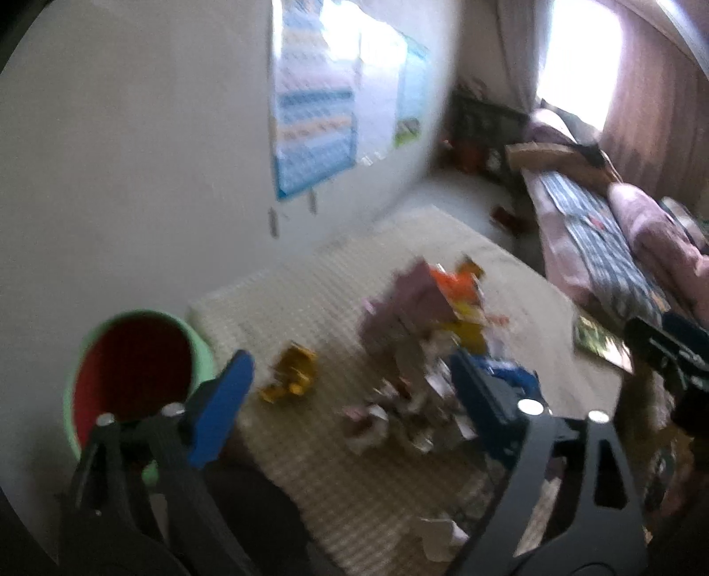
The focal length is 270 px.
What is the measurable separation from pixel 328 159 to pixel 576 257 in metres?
0.754

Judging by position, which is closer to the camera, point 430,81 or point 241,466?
point 241,466

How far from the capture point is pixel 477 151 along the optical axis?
205.6 centimetres

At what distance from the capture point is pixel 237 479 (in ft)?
0.577

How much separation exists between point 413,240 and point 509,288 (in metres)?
0.194

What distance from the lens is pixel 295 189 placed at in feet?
2.399

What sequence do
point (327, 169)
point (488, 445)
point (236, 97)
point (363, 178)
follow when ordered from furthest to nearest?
1. point (363, 178)
2. point (327, 169)
3. point (236, 97)
4. point (488, 445)

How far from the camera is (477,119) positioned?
1.986 m

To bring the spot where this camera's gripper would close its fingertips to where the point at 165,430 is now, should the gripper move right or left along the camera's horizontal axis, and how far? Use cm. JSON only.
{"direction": "left", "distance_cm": 5.4}

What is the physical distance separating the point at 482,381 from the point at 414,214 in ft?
1.709

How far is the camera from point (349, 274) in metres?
0.408

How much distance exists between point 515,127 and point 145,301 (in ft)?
9.115

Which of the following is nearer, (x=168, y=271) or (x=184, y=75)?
(x=184, y=75)

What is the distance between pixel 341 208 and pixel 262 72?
2.023 feet

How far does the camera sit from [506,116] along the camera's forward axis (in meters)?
1.854

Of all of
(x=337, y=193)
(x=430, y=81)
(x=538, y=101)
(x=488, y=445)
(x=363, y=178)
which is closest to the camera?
(x=488, y=445)

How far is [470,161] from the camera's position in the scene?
212.0 cm

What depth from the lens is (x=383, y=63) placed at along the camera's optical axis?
31.49 inches

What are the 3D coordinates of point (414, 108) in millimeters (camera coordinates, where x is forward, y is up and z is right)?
(1243, 921, 333)

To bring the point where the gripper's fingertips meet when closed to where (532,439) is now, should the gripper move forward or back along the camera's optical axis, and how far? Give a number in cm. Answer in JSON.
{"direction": "back", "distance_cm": 8.0}

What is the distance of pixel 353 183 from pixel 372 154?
170mm

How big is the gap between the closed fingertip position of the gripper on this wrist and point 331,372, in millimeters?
173

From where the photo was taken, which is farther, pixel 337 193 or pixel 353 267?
pixel 337 193

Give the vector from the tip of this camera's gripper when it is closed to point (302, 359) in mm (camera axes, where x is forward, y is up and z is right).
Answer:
(133, -46, -51)

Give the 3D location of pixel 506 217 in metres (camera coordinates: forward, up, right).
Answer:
(1.451, 0.378, 0.939)

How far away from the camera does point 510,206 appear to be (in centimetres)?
179.7

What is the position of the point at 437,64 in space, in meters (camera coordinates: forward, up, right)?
(1.294, 1.381, 0.545)
